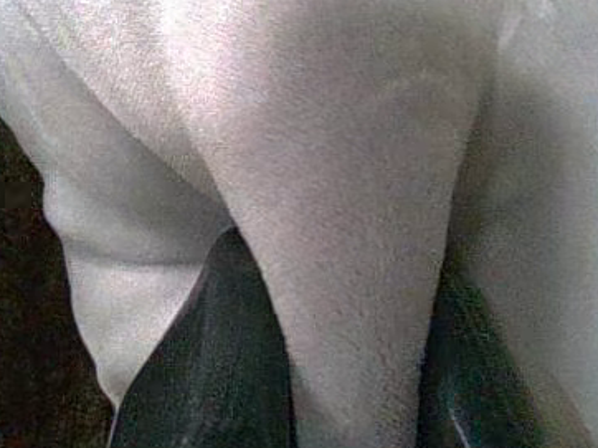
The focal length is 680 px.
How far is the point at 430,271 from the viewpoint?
2.63 inches

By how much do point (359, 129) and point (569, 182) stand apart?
0.200ft

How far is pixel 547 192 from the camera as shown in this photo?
0.109m

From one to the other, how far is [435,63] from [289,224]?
2.4 cm

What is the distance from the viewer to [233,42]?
0.216 ft

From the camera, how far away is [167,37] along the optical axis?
0.227ft

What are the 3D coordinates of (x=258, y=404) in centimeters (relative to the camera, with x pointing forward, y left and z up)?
(5.9, 0.4, -1.6)

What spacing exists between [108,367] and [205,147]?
0.078m

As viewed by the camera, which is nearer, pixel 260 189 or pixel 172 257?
pixel 260 189

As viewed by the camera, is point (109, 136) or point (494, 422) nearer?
point (494, 422)

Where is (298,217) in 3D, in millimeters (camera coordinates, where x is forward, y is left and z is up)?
(64, 0, 1)

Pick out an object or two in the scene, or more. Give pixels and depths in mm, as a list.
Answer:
- grey pillow (319,33): 66 mm

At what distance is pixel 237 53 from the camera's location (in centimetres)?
6.6

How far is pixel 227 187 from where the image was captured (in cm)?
6.8

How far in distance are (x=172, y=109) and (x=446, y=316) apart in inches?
1.37

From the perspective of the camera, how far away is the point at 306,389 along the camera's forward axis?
0.064m

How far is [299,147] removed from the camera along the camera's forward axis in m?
0.064

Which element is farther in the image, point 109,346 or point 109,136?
point 109,346
